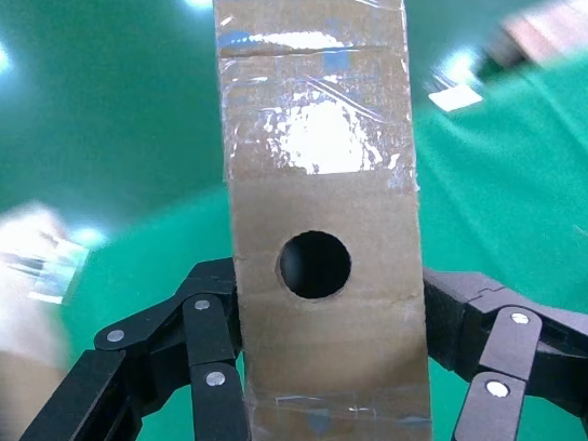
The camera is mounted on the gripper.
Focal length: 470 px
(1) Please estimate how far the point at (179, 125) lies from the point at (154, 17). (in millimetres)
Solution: Straight line: 162 millimetres.
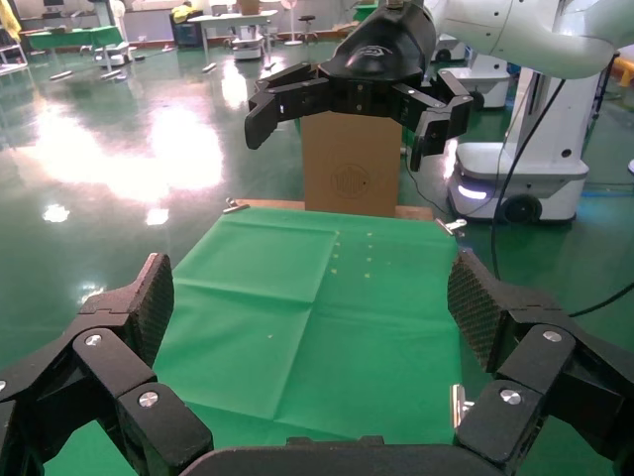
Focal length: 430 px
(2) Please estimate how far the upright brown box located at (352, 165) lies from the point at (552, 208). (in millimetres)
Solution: Straight line: 1286 millimetres.
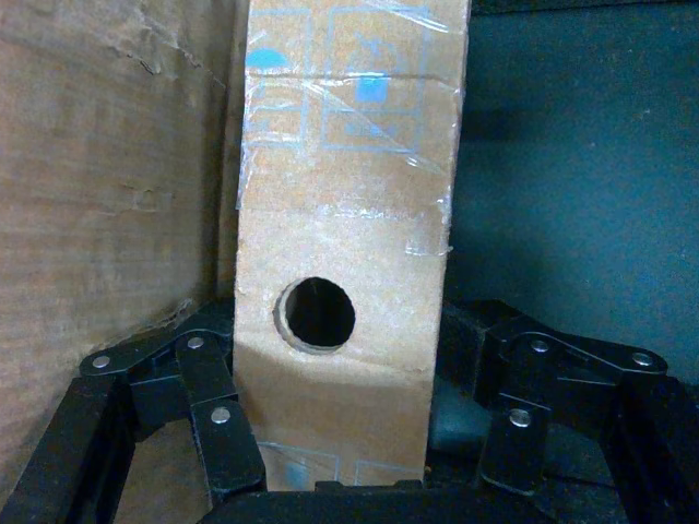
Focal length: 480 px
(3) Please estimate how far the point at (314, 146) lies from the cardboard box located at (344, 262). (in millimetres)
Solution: Straight line: 29 millimetres.
